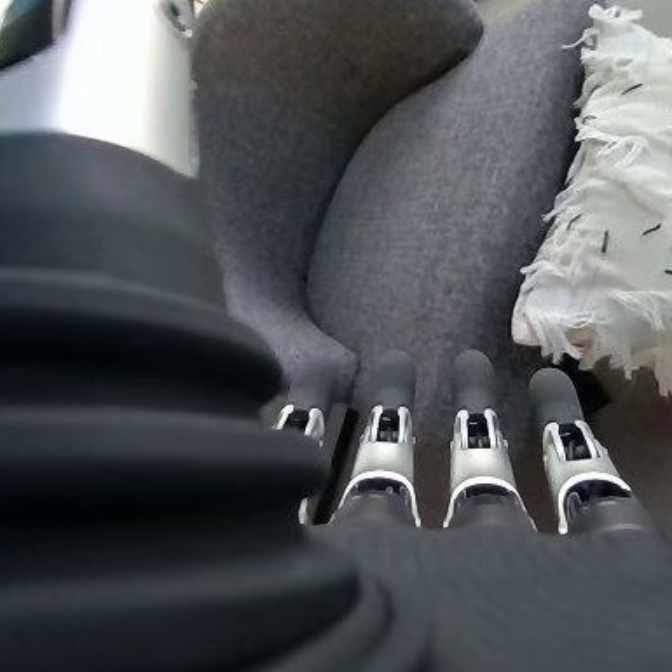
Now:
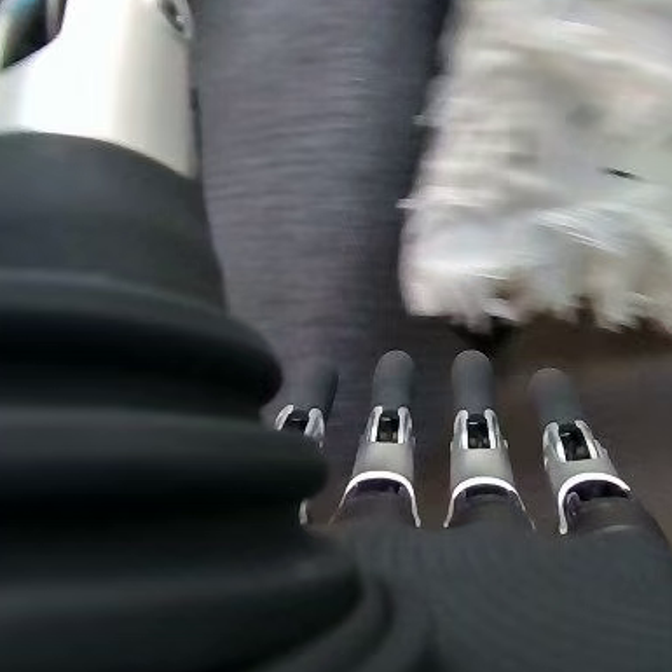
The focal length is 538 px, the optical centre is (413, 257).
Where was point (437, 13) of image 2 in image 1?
[572, 151]
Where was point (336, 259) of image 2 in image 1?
[464, 298]
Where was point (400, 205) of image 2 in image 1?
[522, 270]
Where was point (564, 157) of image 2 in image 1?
[635, 256]
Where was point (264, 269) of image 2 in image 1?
[415, 299]
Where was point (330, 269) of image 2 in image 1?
[459, 305]
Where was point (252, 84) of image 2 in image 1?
[433, 178]
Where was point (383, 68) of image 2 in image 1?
[521, 180]
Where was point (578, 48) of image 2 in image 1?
[655, 185]
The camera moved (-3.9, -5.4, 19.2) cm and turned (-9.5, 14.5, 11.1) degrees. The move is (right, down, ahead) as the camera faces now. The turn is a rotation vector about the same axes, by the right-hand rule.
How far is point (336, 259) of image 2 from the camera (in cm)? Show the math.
In image 1: (464, 298)
Lens distortion: small
Corrected for the turn = (464, 298) rotated by (9.5, -14.5, -11.1) degrees = (326, 211)
Shift in y = 211 - 259 = -48 px
Pixels from centre = 211 - 257 = -46 px
Depth = (focal length × move down - pixels from centre × move ahead) / shift = (538 × (-5.4) - (-46) × 19.2) / (-48) = (-2905.2 - (-883.2)) / (-48) = -2022 / (-48) = 42.1 cm
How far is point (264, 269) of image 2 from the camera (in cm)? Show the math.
In image 1: (415, 299)
Lens distortion: small
Corrected for the turn = (415, 299) rotated by (9.5, -14.5, -11.1) degrees = (276, 222)
Shift in y = 222 - 269 = -47 px
Pixels from centre = 222 - 257 = -35 px
Depth = (focal length × move down - pixels from centre × move ahead) / shift = (538 × (-5.4) - (-35) × 19.2) / (-47) = (-2905.2 - (-672)) / (-47) = -2233.2 / (-47) = 47.5 cm
